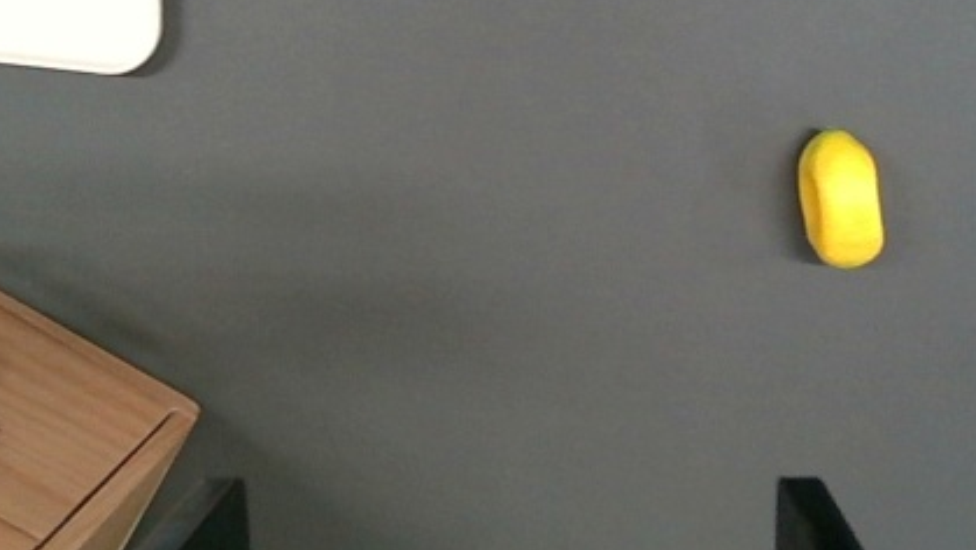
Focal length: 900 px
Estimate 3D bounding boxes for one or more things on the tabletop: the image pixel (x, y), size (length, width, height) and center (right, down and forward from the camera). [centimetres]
1. yellow object: [837, 178]; [8.0, 4.4, 5.1]; [21.0, -4.7, 52.8] cm

